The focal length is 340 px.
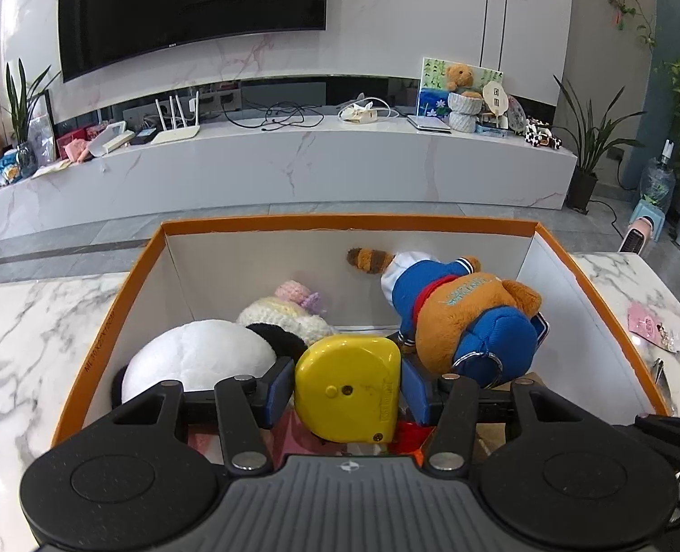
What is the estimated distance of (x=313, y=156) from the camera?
113.8 cm

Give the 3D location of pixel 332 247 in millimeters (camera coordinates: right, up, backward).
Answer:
(-5, 19, -220)

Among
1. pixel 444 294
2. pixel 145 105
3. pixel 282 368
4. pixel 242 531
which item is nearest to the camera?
pixel 242 531

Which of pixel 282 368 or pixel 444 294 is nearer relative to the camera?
pixel 282 368

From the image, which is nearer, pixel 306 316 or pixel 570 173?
pixel 306 316

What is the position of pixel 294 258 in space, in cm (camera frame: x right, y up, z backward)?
(-3.0, 1.1, -22.3)

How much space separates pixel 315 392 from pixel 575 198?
66.64 inches

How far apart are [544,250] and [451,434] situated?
0.638ft

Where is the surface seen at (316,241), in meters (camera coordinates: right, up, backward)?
(-0.015, 0.022, -0.217)

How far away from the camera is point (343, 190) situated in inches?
48.52

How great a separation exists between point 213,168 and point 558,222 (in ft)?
4.656

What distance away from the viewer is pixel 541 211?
1294mm

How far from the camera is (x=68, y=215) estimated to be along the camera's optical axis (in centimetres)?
112.4

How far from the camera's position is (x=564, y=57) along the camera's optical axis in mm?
1030

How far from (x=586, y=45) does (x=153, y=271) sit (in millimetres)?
1853

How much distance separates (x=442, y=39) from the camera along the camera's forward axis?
1.043m

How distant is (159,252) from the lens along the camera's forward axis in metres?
0.198

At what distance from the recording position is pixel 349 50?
1.077 meters

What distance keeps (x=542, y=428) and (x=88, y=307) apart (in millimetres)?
389

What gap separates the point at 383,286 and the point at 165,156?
1158 millimetres

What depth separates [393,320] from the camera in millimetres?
264

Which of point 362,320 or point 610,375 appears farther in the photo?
point 362,320

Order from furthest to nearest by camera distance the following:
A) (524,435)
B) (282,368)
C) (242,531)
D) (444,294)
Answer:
(444,294) > (282,368) > (524,435) > (242,531)
